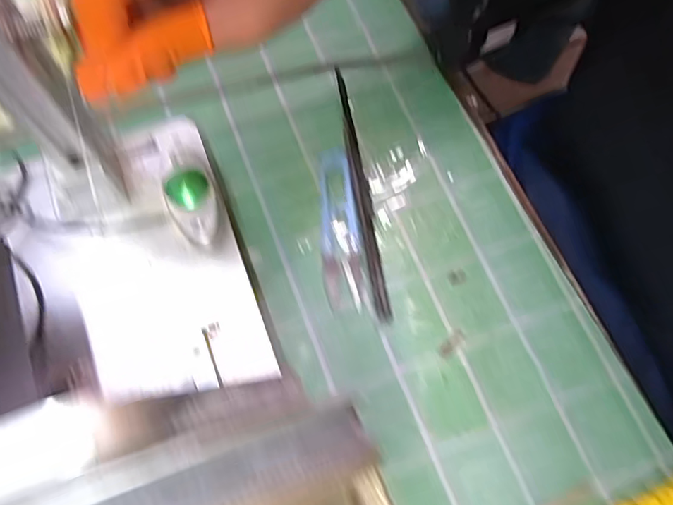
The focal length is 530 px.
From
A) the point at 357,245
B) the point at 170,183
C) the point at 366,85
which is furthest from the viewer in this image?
the point at 366,85

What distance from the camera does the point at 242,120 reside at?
36.6 cm

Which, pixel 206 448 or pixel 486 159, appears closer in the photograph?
pixel 206 448

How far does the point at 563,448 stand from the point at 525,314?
0.077 m

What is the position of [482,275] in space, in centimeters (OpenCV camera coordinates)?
(9.1, 1.4, 32.8)

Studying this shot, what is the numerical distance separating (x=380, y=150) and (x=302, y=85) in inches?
2.75

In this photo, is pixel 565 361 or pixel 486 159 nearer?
pixel 565 361

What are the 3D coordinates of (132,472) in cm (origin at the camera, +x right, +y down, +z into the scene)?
(-3.7, 3.9, 9.5)

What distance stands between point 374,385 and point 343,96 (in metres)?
0.191

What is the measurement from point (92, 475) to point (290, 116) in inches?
12.02

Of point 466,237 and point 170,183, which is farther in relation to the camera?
point 466,237

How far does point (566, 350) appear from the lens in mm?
315

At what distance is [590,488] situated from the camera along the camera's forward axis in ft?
0.931

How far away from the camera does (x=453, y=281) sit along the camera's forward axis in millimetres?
326

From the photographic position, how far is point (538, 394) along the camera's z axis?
30.5cm

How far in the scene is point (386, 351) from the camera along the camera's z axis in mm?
308

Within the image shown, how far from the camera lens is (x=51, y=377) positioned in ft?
0.920

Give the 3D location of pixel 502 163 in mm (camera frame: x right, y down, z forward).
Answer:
(113, -60, 361)

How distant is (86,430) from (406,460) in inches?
8.85

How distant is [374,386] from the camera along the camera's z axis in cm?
30.2

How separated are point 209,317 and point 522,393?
0.183 meters

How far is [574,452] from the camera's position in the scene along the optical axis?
0.292 meters

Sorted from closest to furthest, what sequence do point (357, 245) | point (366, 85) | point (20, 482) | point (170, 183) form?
point (20, 482) < point (170, 183) < point (357, 245) < point (366, 85)
